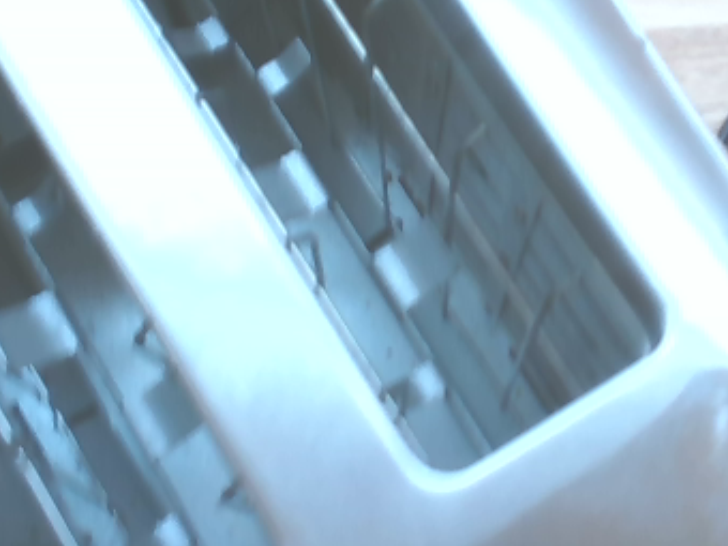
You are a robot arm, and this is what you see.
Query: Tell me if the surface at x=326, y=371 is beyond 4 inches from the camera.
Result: yes
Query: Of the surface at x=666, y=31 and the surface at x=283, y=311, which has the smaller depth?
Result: the surface at x=283, y=311
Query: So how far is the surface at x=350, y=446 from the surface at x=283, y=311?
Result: 0.8 inches
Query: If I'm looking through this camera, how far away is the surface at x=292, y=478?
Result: 6.2 inches
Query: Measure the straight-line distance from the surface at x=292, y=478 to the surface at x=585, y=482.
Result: 1.4 inches
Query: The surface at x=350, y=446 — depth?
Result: 6.3 inches
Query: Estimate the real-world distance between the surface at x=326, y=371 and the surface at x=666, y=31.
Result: 9.5 inches
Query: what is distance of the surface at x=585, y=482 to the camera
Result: 6.2 inches
